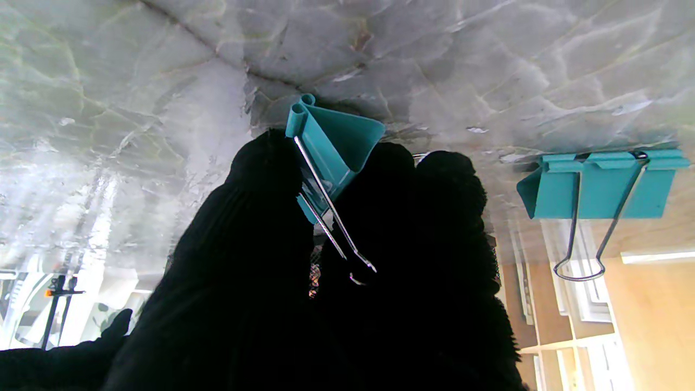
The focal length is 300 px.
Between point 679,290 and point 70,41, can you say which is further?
point 679,290

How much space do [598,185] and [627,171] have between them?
0.010m

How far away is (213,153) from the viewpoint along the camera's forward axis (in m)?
0.123

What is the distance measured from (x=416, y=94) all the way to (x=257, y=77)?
45 millimetres

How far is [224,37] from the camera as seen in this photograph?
69mm

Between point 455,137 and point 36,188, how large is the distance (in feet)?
0.729

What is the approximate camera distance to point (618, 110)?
0.298ft

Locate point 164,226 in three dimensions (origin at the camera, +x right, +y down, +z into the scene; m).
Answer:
(-0.145, 0.022, 0.245)

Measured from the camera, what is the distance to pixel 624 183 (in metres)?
0.114

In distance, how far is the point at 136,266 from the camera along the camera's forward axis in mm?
551

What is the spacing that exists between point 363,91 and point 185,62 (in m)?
0.048

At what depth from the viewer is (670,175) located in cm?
11.1

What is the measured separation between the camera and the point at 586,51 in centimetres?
7.0

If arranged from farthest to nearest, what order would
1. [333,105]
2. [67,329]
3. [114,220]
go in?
[67,329] > [114,220] > [333,105]

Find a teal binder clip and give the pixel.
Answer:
[334,146]

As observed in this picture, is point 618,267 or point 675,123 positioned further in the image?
point 618,267

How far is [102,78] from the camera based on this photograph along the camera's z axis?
83mm

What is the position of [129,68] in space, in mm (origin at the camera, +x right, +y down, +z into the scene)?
(-56, -35, 79)
